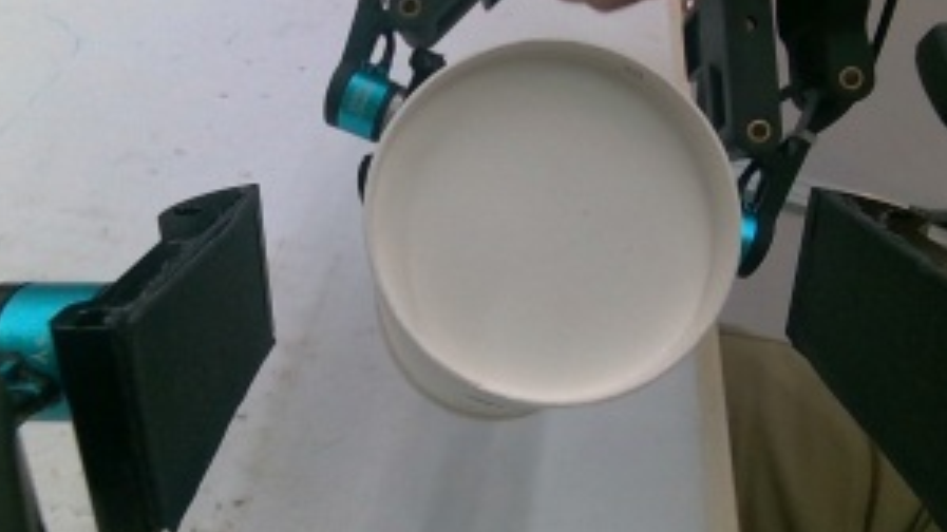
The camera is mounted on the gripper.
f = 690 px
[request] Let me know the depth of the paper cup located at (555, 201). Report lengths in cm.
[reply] The paper cup located at (555, 201) is at a depth of 11.7 cm.
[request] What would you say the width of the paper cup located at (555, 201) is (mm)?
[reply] The real width of the paper cup located at (555, 201) is roughly 63 mm.
